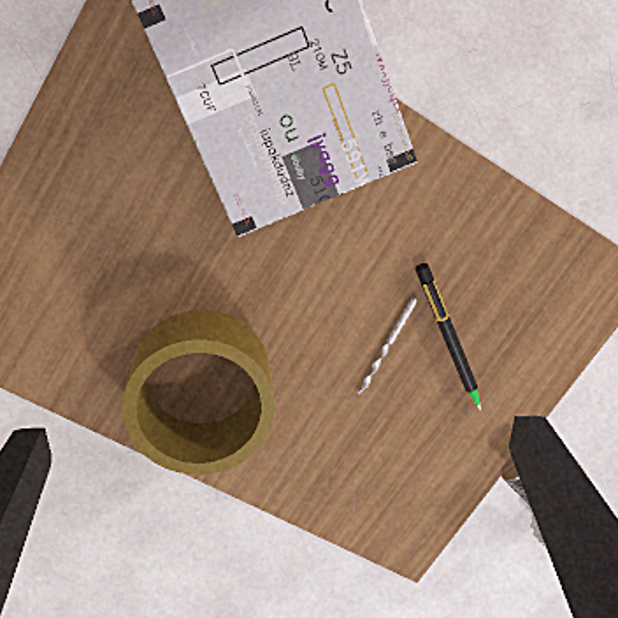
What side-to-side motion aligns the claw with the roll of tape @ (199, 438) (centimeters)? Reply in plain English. The left-right offset of the roll of tape @ (199, 438) with respect to the end effector is 5.2 cm to the left.
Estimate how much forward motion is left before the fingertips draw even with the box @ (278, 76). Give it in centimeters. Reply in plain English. Counting only the direction the gripper points, the box @ (278, 76) is ahead of the jaw tips by 26.2 cm.
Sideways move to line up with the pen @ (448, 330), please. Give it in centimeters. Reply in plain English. The arm's lateral step to align the jaws with the pen @ (448, 330) is 11.6 cm to the right.
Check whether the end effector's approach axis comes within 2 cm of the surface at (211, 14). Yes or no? no
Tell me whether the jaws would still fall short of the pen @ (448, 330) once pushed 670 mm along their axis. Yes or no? no
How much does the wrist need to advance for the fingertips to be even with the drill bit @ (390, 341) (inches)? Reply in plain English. The remaining forward travel before the fingers are even with the drill bit @ (390, 341) is 10.8 in.
